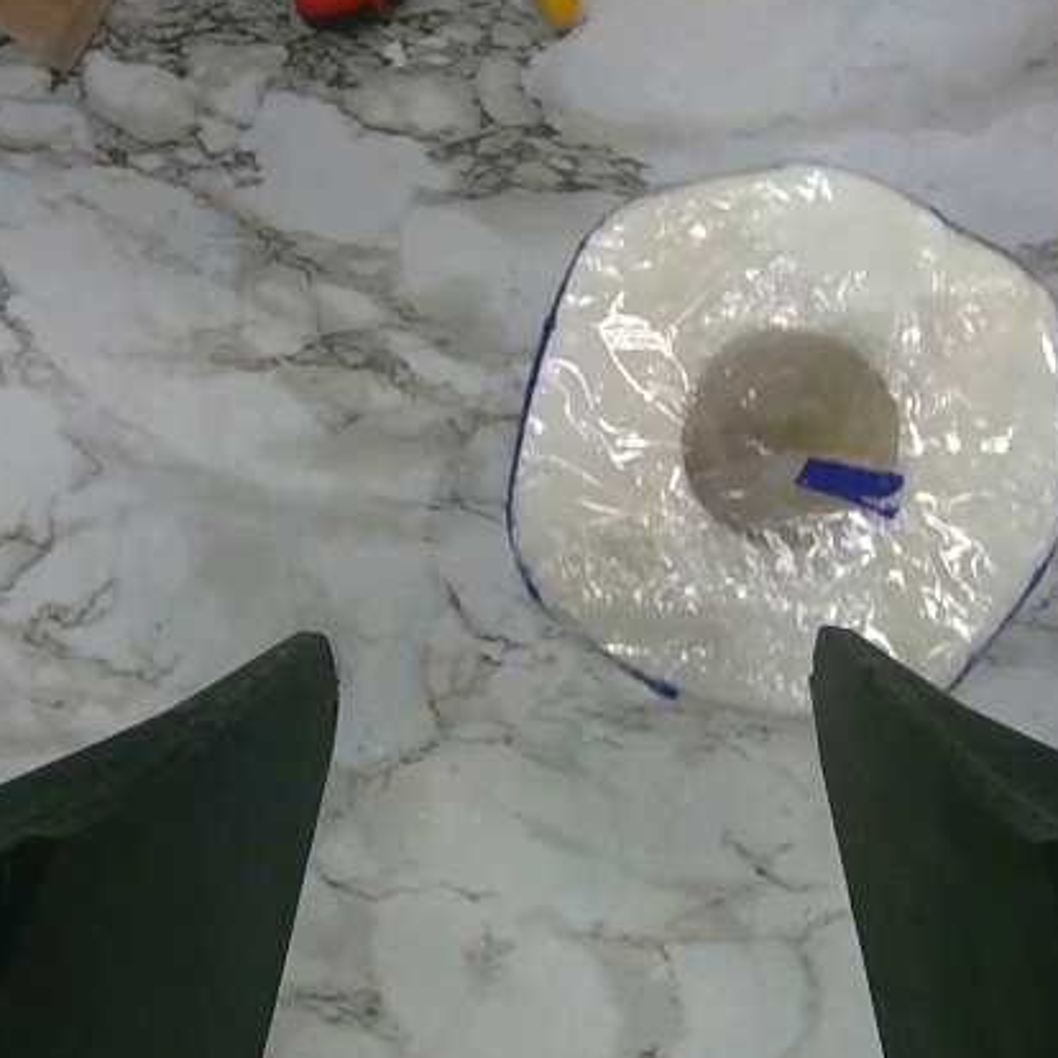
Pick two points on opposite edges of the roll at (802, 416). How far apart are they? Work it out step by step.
Real size ≈ 10.0 cm
Opposite edges: (745, 707), (851, 175)
Size in pixels = √((851 - 745)² + (707 - 175)²) = 542 px
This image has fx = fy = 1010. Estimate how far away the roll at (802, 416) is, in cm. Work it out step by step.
Distance from the camera = focal length · real size / size in pixels = 1010 · 10.0 / 542 = 18.6 cm
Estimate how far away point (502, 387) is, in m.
0.304
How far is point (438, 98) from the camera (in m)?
0.305
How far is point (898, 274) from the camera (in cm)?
18.3
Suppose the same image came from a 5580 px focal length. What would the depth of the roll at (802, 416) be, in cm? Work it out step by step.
Distance from the camera = focal length · real size / size in pixels = 5580 · 10.0 / 542 = 103.0 cm
